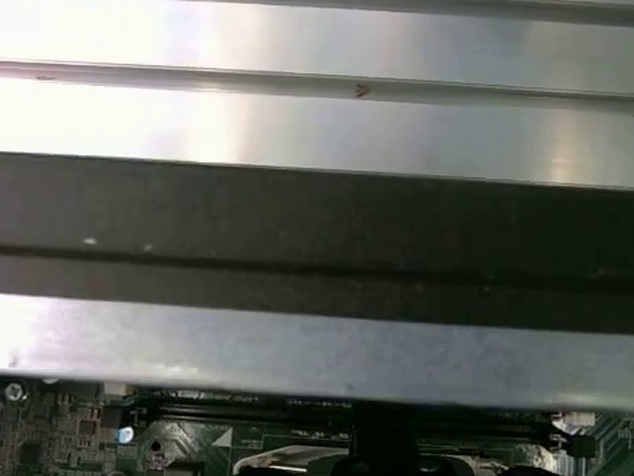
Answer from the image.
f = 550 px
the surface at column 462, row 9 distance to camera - 9.0 inches.
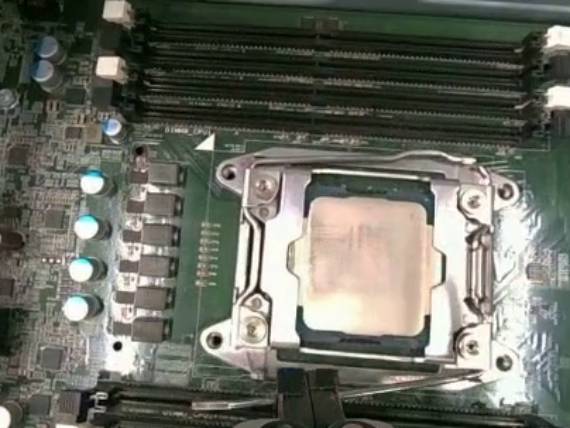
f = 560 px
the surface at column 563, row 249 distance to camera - 7.5 inches.
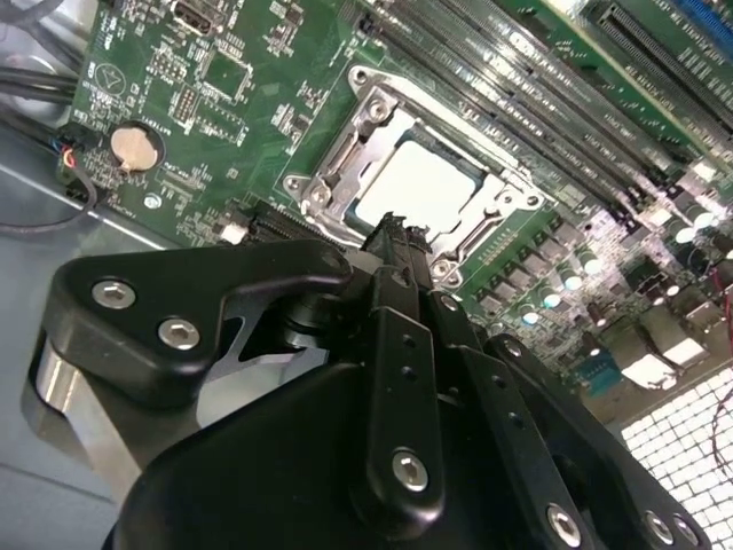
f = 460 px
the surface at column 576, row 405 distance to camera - 4.1 inches.
